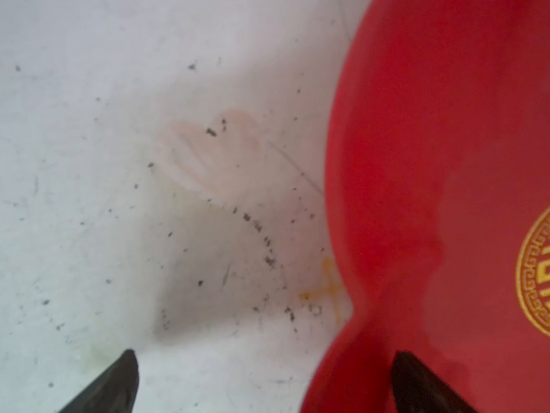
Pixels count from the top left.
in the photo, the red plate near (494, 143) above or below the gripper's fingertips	above
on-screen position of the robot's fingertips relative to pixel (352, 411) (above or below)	above
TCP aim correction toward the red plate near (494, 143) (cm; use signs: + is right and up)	[+9, +6]
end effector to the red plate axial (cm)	4
